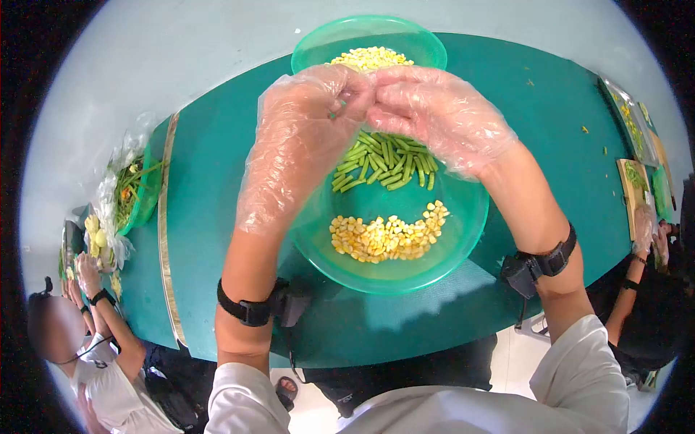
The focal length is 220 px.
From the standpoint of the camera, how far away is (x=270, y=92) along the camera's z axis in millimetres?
130

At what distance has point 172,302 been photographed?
13.29 inches

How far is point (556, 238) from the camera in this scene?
174mm

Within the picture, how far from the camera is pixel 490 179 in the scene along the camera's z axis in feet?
0.583

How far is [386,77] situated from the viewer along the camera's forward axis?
16.5 cm

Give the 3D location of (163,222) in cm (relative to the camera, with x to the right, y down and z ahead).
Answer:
(-43.1, -1.5, 34.5)

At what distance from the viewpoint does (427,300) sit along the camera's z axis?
0.954 ft

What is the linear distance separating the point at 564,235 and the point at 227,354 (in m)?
0.437

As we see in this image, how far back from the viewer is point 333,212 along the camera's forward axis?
30.0cm

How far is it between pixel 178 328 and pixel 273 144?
1.579 ft

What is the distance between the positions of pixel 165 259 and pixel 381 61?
1.937ft

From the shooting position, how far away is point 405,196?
0.302 meters

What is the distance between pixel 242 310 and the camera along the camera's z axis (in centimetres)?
19.6

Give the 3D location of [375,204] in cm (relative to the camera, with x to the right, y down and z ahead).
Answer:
(2.2, -3.5, 30.6)

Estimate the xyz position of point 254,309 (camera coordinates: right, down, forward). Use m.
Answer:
(-0.108, 0.083, 0.202)

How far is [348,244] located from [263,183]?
15.8 cm
